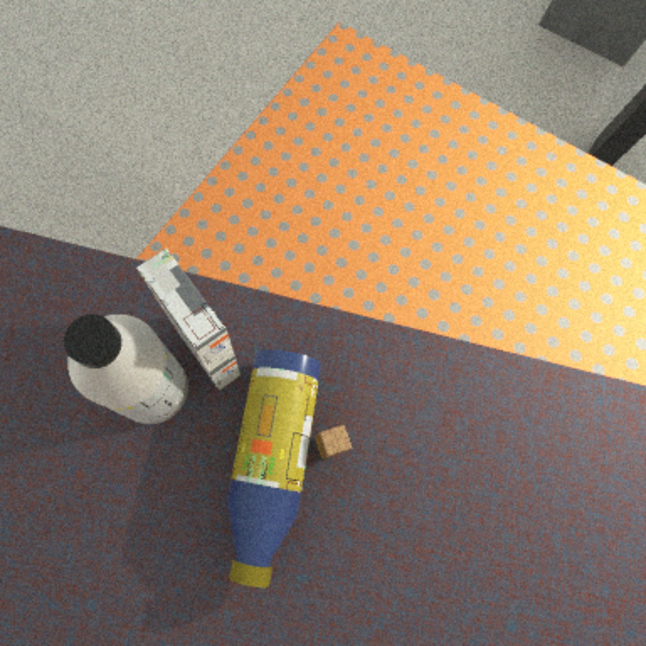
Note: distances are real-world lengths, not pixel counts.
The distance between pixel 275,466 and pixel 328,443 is 0.044 m.
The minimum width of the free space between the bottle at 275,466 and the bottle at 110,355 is 0.054 m.
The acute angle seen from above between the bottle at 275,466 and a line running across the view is 81°.
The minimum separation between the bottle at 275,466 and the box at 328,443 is 0.006 m.
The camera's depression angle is 72°.
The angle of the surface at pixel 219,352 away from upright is 0°.
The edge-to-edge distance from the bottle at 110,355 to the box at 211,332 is 0.015 m.
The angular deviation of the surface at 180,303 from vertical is 90°.
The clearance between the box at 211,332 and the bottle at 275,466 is 0.012 m.
